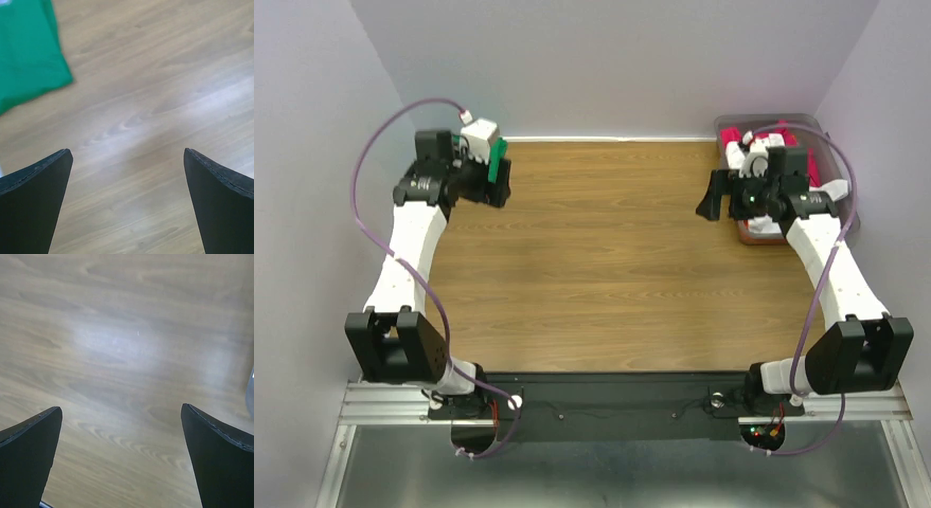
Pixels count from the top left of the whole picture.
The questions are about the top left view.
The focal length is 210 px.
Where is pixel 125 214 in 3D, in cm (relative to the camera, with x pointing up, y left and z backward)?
(-16.2, 0.2, -37.9)

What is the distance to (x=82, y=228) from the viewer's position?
0.383 meters

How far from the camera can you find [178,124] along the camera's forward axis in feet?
1.263

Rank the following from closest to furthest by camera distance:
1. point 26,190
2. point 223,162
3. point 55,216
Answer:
point 26,190, point 55,216, point 223,162

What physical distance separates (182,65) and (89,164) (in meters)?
0.258

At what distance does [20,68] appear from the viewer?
0.409m

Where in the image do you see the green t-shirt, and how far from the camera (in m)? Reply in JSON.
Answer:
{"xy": [6, 58], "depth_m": 0.413}

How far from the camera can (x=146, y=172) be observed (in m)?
0.382

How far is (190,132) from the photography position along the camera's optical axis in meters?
0.382

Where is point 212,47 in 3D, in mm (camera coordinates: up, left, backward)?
(152, -166, -392)

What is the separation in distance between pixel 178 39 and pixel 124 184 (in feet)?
0.971

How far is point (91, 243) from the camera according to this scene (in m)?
0.380

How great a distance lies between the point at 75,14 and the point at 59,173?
1.273 ft

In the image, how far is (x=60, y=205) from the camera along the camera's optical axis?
0.127 metres

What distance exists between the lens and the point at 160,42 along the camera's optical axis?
40.0 cm

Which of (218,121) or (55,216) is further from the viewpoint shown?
(218,121)

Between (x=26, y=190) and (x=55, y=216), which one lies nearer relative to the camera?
(x=26, y=190)

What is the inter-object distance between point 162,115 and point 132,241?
0.785ft
